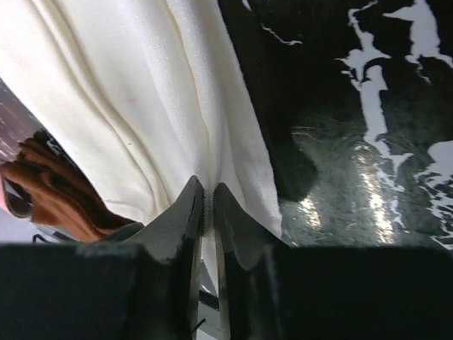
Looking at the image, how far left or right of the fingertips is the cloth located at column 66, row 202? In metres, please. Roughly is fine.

Left 0.13 metres.

